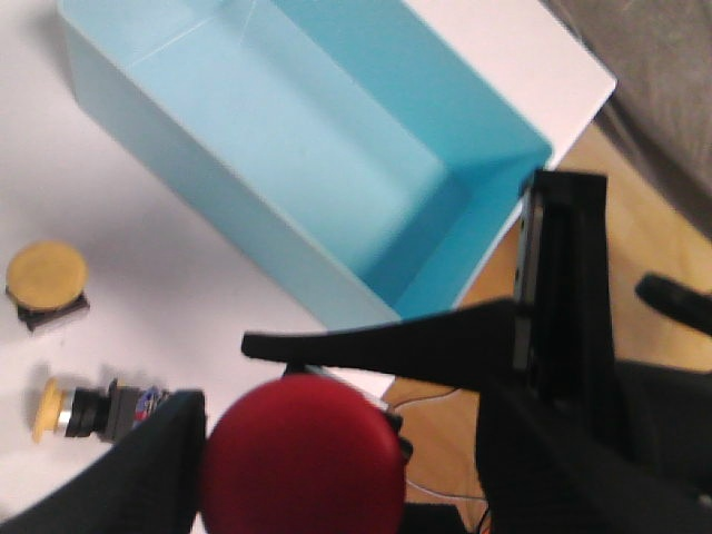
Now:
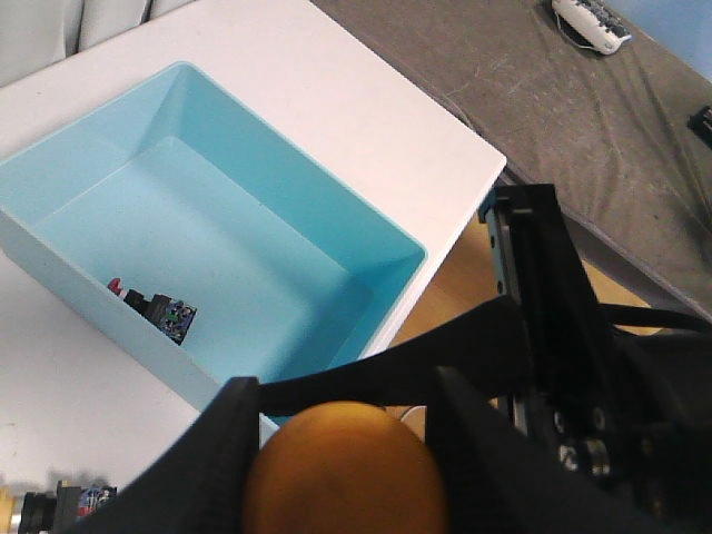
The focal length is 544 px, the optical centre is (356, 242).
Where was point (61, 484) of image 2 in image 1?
[116, 383]
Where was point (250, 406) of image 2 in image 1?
on the gripper
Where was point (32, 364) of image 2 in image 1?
[84, 237]
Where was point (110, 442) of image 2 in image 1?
[170, 335]
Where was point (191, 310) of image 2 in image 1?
hidden
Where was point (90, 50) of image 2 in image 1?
out of view
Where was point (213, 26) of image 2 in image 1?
out of view
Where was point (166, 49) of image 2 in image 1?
out of view
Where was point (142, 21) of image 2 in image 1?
out of view
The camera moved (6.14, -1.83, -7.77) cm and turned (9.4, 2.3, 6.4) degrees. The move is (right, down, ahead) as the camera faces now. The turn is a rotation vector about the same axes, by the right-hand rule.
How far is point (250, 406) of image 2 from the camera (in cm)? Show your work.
In image 1: it moves with the camera, so can't triangulate
Depth by eye ≈ 10.9 cm
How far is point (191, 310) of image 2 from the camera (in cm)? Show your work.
In image 1: hidden, so can't triangulate
Depth by eye ≈ 50.0 cm
